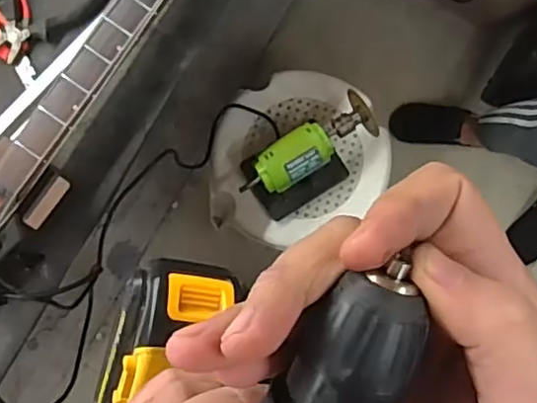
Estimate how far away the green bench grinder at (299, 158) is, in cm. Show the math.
Edges: (251, 193), (372, 111)
Physical span: about 24.3 cm
Apparent span = sqrt((372 - 251)^2 + (193 - 111)^2) = 146 px
Focal length: about 590 px
Depth = focal length * physical span / apparent span = 590 * 24.3 / 146 = 98.2 cm
